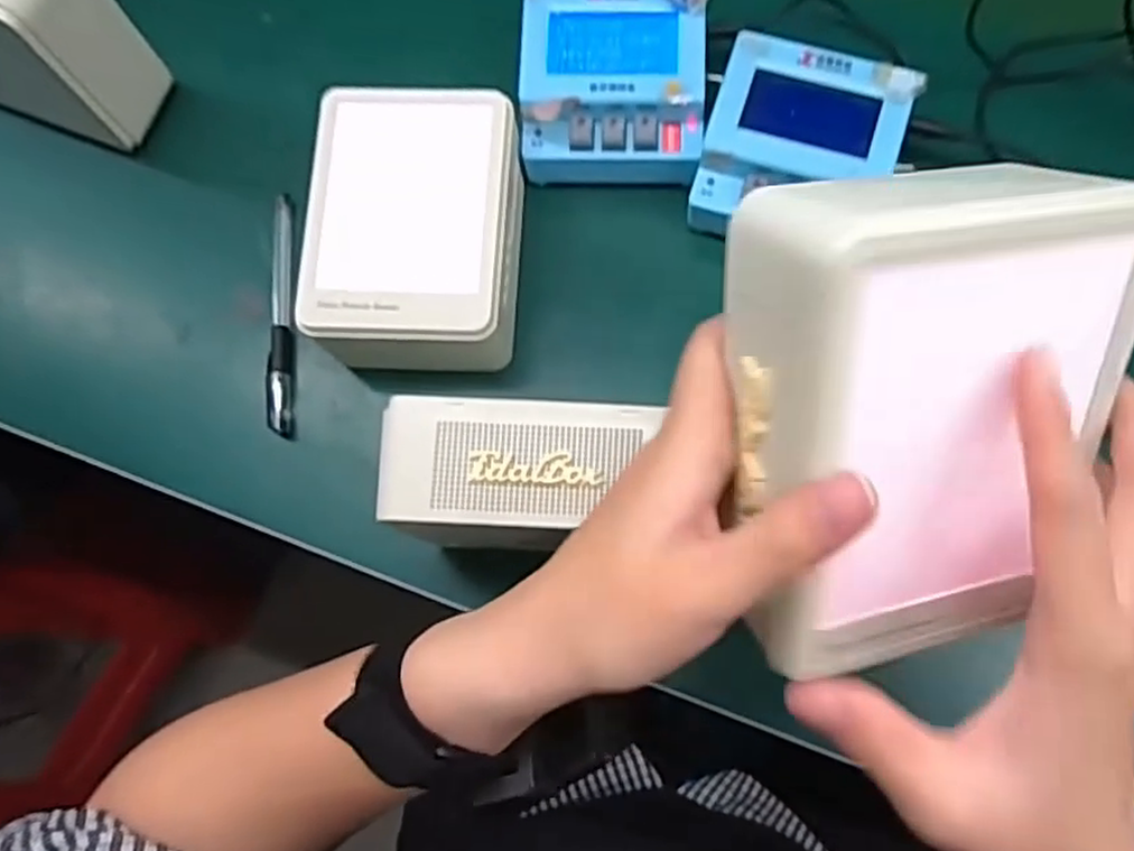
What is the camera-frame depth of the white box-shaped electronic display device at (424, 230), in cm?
43.4
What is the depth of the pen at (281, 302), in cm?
45.3
